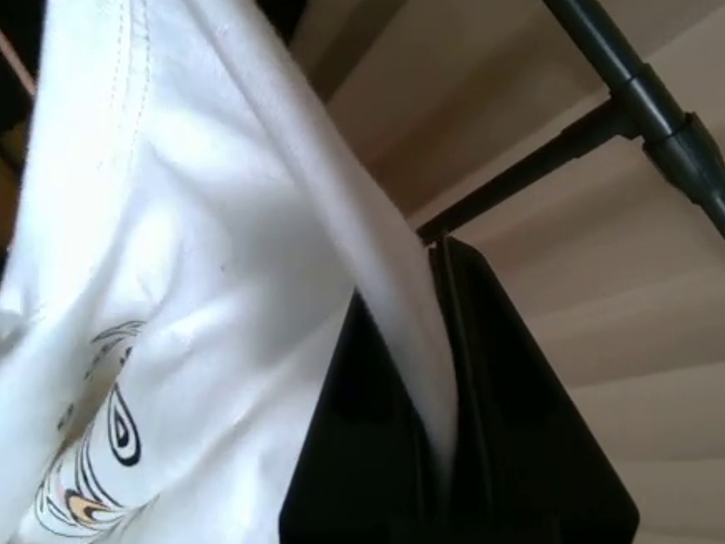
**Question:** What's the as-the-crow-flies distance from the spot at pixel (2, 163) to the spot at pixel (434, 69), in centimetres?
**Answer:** 103.7

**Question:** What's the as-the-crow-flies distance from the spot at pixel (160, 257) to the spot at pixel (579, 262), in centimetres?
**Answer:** 59.5

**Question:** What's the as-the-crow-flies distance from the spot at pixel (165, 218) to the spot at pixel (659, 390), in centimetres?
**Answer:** 72.5

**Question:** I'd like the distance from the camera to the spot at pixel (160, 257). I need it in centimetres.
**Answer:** 19.2

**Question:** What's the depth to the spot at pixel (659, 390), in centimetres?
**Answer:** 70.6

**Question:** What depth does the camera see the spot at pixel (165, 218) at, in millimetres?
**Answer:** 185

